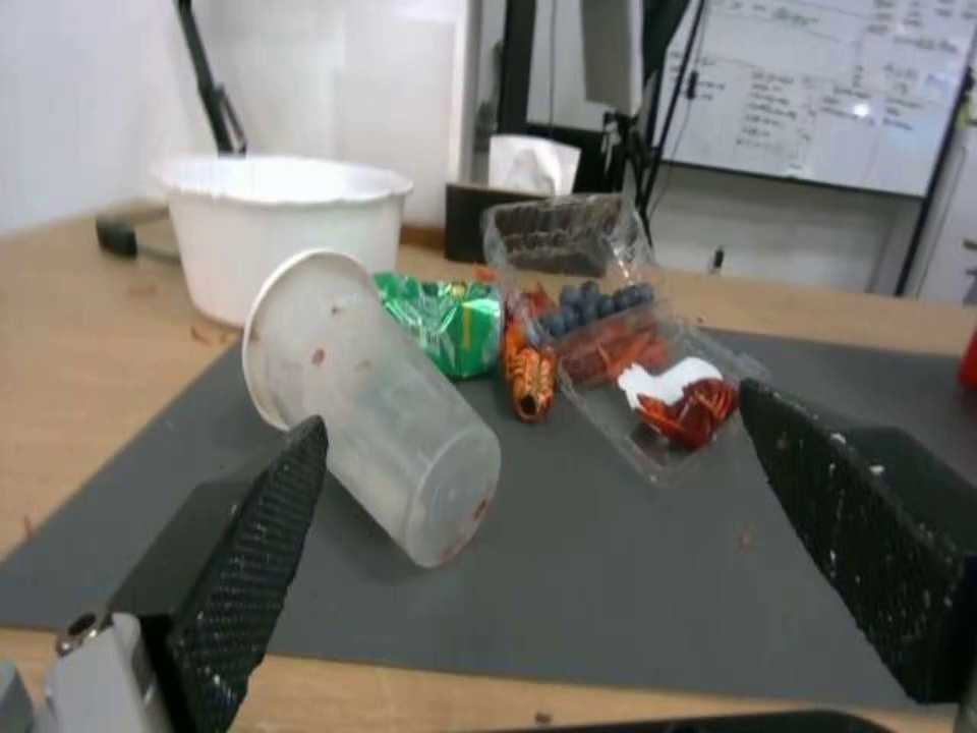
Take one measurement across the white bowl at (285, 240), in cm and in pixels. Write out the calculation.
Actual size ≈ 18.5 cm
Opposite edges: (176, 240), (398, 240)
Size in pixels = 398 - 176 = 222 px
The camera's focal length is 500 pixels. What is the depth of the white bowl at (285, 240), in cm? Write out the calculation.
Distance from the camera = focal length · actual size / size in pixels = 500 · 18.5 / 222 = 41.7 cm
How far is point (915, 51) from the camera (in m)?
2.25
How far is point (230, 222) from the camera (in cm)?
38.1
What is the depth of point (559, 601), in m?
0.23
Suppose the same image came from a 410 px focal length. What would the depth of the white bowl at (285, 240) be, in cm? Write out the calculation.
Distance from the camera = focal length · actual size / size in pixels = 410 · 18.5 / 222 = 34.2 cm
